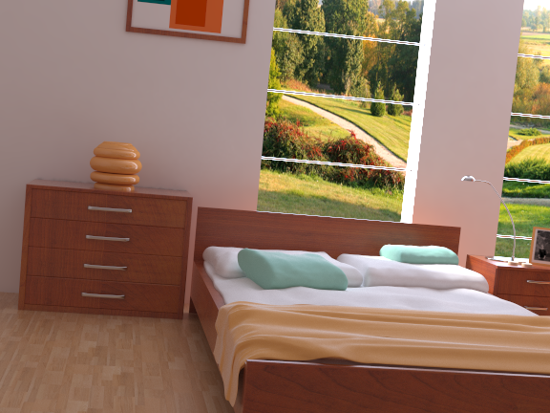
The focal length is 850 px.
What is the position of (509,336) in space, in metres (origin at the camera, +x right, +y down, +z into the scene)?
(0.81, 0.45, 2.98)

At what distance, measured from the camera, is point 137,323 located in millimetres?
4064

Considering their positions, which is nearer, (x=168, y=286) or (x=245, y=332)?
(x=245, y=332)

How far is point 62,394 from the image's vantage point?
9.50ft

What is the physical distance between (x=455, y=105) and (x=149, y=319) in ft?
6.85

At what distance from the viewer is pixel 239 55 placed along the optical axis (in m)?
4.58

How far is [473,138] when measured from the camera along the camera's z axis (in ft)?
15.9

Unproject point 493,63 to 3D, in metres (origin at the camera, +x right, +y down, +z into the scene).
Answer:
(1.22, -0.80, 4.83)

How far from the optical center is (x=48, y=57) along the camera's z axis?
4.40 metres

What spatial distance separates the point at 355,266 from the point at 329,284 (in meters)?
0.52

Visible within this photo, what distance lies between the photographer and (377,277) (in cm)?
394

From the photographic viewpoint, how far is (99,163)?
419cm

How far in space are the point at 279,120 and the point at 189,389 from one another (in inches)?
154

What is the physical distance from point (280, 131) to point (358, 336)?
415cm

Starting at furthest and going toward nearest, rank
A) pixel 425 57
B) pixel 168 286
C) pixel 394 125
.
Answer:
pixel 394 125, pixel 425 57, pixel 168 286

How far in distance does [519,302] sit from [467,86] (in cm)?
129

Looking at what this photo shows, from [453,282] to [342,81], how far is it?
3125mm

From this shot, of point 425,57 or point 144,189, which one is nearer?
point 144,189

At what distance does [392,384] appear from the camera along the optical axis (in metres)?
2.54

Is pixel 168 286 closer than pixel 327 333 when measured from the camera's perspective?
No

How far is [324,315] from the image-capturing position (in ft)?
9.95

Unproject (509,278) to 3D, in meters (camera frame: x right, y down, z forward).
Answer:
(1.15, 0.35, 4.22)

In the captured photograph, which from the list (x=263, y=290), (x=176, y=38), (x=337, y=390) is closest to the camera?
(x=337, y=390)
